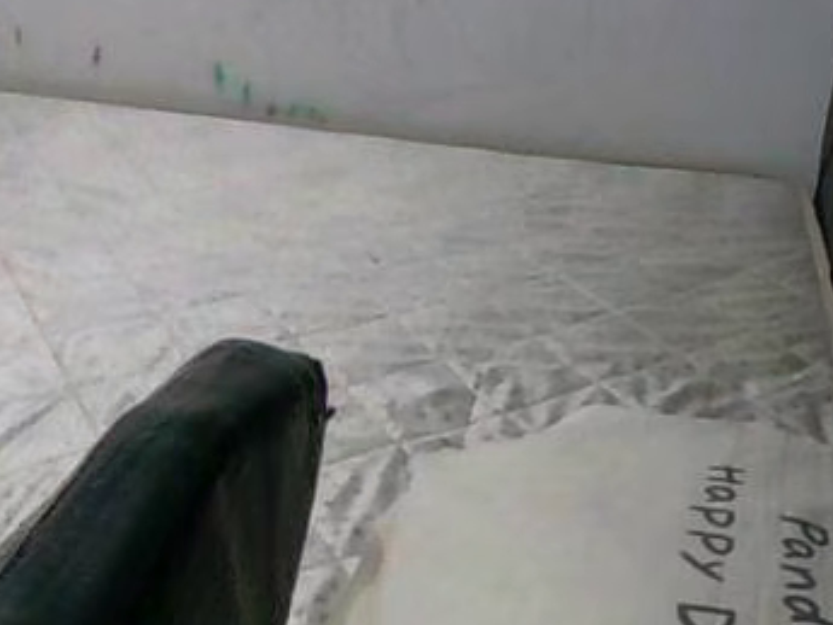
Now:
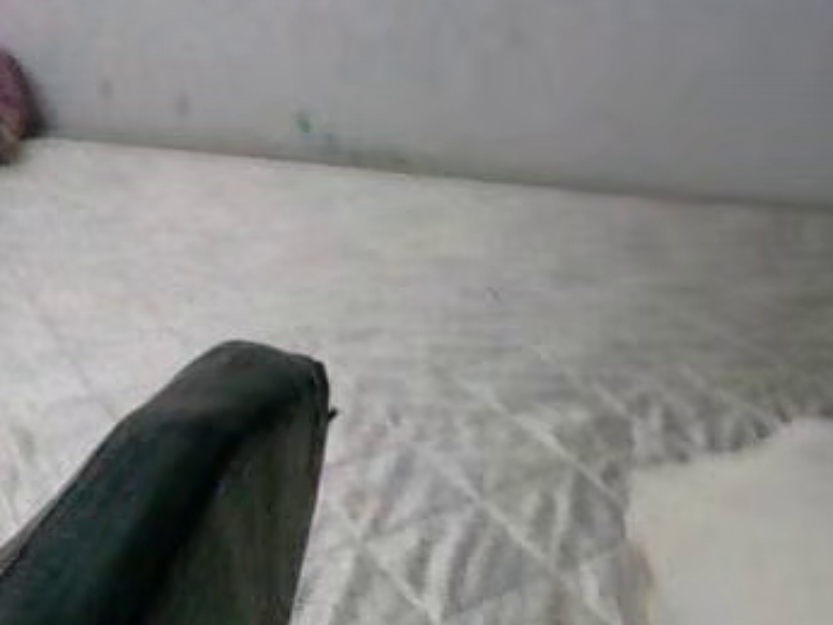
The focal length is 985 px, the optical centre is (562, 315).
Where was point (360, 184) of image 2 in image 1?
[269, 140]
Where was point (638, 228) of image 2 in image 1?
[546, 190]
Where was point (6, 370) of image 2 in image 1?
out of view
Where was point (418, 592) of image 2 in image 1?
hidden
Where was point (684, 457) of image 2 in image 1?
[519, 436]
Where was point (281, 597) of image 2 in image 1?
on the gripper
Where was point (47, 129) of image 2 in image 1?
out of view
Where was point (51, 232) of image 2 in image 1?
out of view
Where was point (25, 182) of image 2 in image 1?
out of view
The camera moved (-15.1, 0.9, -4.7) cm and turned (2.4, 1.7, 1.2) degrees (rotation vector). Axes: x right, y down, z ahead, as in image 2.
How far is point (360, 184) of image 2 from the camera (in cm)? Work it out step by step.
In image 1: (269, 140)
Lens distortion: small
Without the rotation = (269, 140) rotated by (-2.4, -1.7, -1.2) degrees = (236, 187)
Parallax in x = 236 - 360 = -124 px
Pixels from centre = 236 - 562 = -326 px
Depth = (focal length · move right - pixels from centre · move ahead) / parallax = (985 · (-15.1) - (-326) · (-4.7)) / (-124) = (-14873.5 - 1532.2) / (-124) = -16405.7 / (-124) = 132.3 cm
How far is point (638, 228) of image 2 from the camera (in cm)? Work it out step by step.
In image 1: (546, 190)
Lens distortion: small
Without the rotation = (546, 190) rotated by (-2.4, -1.7, -1.2) degrees = (515, 232)
Parallax in x = 515 - 638 = -123 px
Pixels from centre = 515 - 562 = -47 px
Depth = (focal length · move right - pixels from centre · move ahead) / parallax = (985 · (-15.1) - (-47) · (-4.7)) / (-123) = (-14873.5 - 220.9) / (-123) = -15094.4 / (-123) = 122.7 cm
